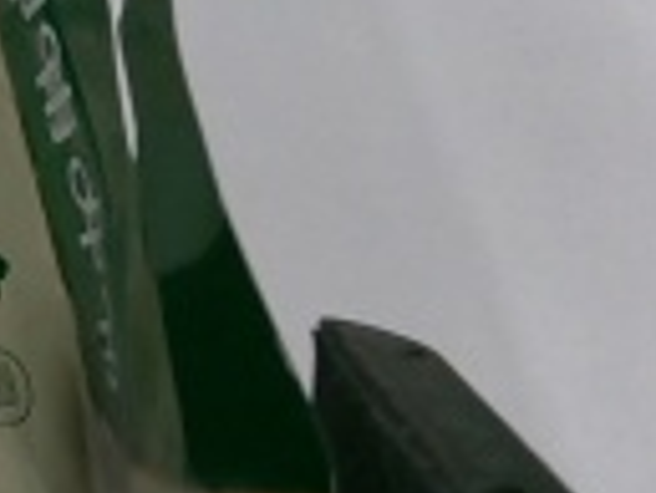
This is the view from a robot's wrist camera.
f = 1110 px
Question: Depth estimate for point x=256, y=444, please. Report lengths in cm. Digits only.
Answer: 8.9

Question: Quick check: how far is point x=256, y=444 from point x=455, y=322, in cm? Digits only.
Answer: 17.6

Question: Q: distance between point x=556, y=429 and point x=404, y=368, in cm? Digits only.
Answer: 17.8

